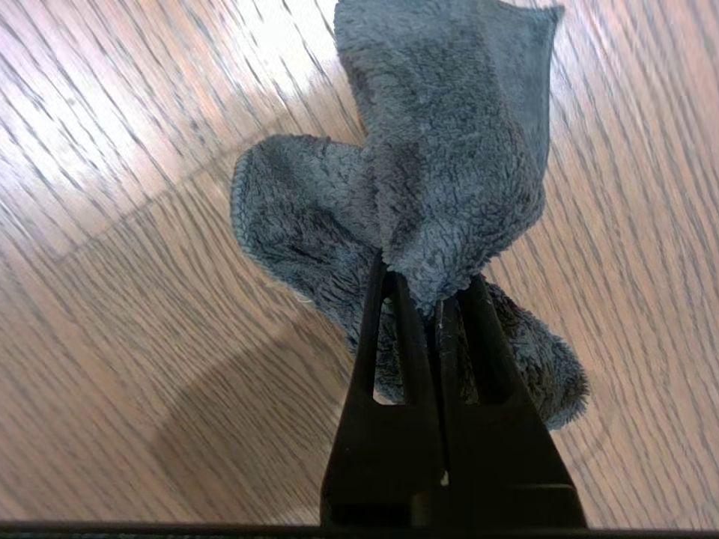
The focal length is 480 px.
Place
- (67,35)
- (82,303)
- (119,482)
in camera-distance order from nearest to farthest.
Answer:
(67,35)
(82,303)
(119,482)

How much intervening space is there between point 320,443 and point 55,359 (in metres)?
0.136

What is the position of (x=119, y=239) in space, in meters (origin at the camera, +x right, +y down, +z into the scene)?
(-0.109, -0.014, 0.223)

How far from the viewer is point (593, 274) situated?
23.0 centimetres

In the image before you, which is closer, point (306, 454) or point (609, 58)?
point (609, 58)

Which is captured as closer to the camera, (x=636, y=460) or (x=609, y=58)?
(x=609, y=58)

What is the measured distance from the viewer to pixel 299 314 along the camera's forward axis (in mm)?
233

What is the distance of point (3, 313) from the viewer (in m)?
0.232

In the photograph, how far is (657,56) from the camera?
0.671ft

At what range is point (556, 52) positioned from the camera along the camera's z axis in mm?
202

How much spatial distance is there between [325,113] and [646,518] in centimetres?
28.2

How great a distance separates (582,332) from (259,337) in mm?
160

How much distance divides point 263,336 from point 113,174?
98mm

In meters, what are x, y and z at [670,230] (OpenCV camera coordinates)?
(0.150, -0.019, 0.224)

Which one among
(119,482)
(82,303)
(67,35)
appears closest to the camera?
(67,35)

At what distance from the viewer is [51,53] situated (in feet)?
0.665

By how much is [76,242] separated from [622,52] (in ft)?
0.845

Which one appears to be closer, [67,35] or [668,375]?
[67,35]

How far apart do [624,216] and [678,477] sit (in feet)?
0.516

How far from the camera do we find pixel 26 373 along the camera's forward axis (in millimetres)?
240

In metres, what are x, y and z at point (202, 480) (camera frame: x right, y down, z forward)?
(-0.083, 0.112, 0.258)

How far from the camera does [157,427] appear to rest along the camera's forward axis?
24.9 cm

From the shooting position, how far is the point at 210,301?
0.231 metres
